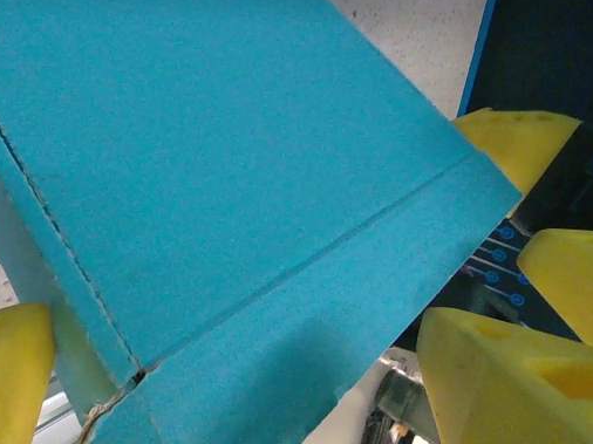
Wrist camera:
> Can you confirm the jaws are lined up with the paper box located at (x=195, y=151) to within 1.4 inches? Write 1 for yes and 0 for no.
1
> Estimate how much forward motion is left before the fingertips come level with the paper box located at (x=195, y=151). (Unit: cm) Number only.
4.2
